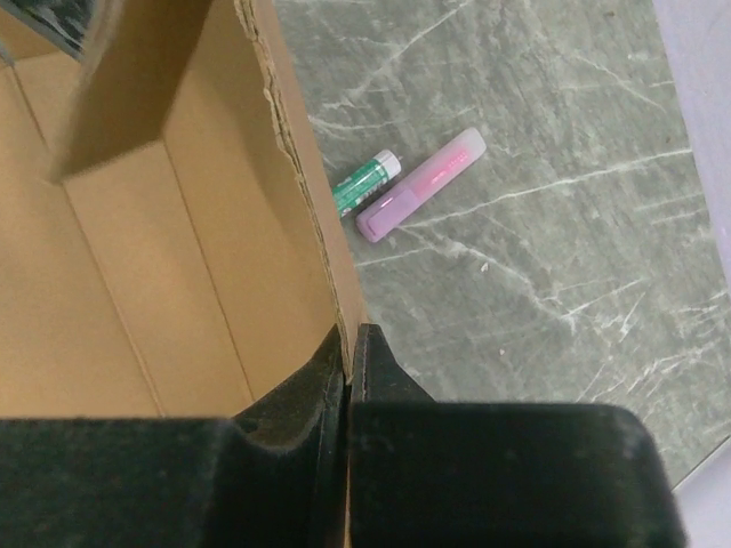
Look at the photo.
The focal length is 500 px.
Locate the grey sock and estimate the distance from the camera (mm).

I can't find the grey sock in this picture.

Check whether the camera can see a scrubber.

nope

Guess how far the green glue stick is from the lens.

The camera's distance to the green glue stick comes out to 344 mm.

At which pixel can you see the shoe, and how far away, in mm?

I can't find the shoe in this picture.

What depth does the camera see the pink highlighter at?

From the viewpoint of this photo, the pink highlighter is 363 mm away.

